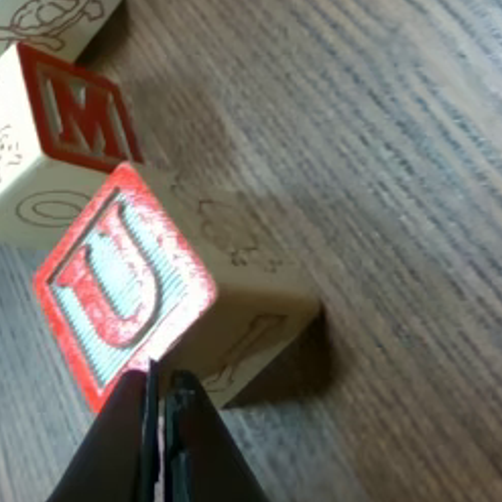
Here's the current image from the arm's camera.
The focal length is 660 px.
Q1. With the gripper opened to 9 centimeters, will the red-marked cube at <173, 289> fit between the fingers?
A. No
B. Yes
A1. B.

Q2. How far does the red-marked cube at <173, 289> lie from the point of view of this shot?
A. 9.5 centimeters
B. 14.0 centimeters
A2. A.

